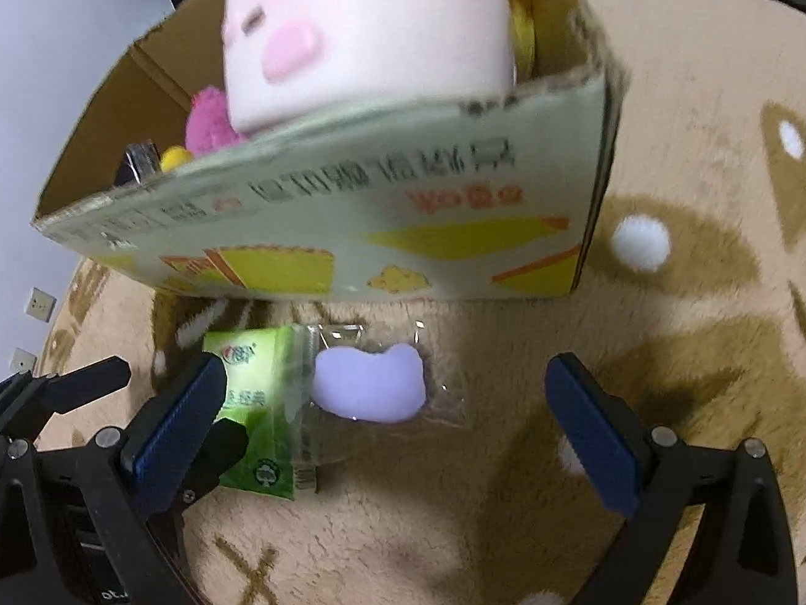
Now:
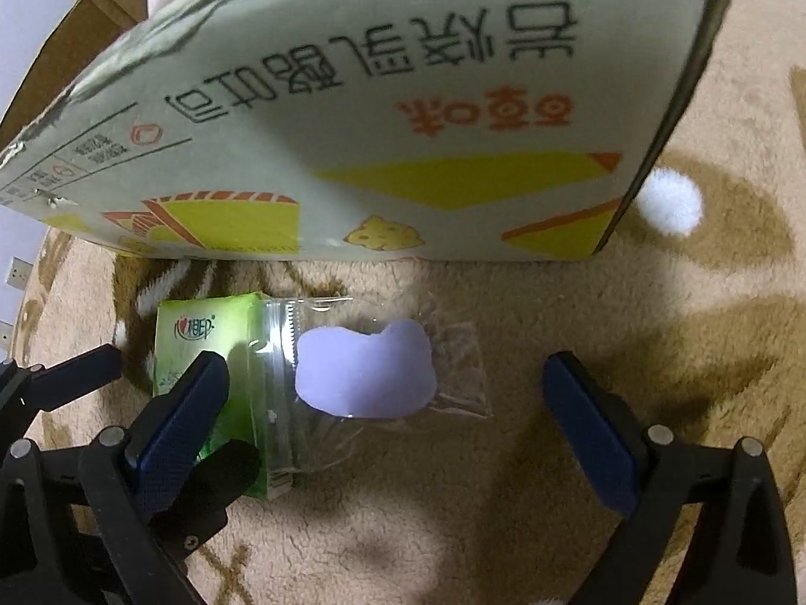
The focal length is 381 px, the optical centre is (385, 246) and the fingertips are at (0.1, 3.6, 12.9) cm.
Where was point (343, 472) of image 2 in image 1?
[363, 477]
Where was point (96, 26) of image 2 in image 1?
[137, 82]
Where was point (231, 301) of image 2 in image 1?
[268, 332]
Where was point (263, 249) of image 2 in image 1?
[298, 290]
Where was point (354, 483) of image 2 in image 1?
[373, 486]
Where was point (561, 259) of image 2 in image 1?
[542, 295]
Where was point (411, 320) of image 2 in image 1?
[408, 344]
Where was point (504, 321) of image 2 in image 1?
[497, 347]
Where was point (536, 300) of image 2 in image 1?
[524, 330]
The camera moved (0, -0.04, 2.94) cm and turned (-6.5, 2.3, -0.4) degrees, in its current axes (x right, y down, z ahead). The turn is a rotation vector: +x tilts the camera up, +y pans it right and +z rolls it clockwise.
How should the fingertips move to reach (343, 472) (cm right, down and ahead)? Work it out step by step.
Same point in image 1: (363, 477)
Lens distortion: too large to triangulate
Depth by eye ~ 11.7 cm
Right of the camera ~ -1.5 cm
Down from the camera ~ 8.0 cm
From the fingertips = (right, down, depth) - fingertips = (-1.5, 8.0, 11.7) - (0.1, 3.6, 12.9) = (-1.6, 4.4, -1.2) cm
Would the fingertips close on that exact spot? no
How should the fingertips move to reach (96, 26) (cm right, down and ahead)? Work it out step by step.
Same point in image 1: (137, 82)
Lens distortion: too large to triangulate
Depth by eye ~ 15.0 cm
Right of the camera ~ -17.5 cm
Down from the camera ~ -13.3 cm
From the fingertips = (right, down, depth) - fingertips = (-17.5, -13.3, 15.0) - (0.1, 3.6, 12.9) = (-17.6, -16.9, 2.1) cm
Would the fingertips close on that exact spot? no
